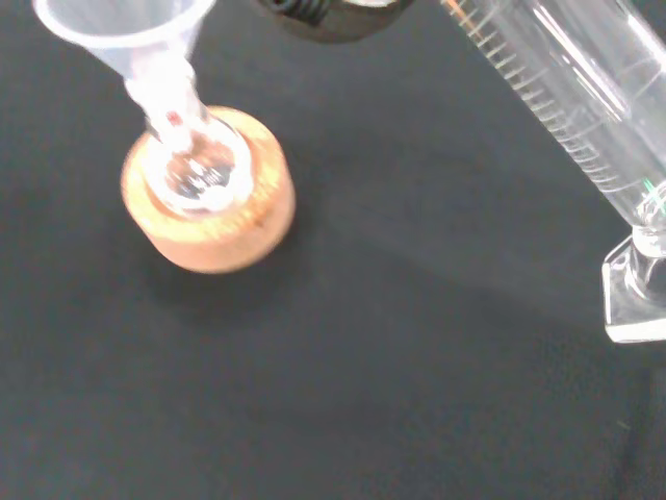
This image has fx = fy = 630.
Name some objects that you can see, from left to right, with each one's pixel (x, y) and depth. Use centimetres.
1. clear plastic funnel: [198, 165], 29.1 cm
2. round cork ring: [234, 240], 29.9 cm

